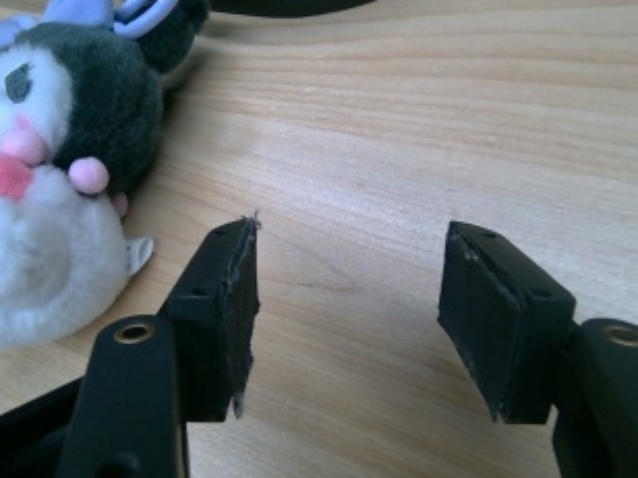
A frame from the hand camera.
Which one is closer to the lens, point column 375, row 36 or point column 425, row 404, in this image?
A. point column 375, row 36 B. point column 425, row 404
B
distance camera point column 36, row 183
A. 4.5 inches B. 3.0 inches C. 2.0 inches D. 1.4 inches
A
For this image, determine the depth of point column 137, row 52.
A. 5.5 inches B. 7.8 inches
A
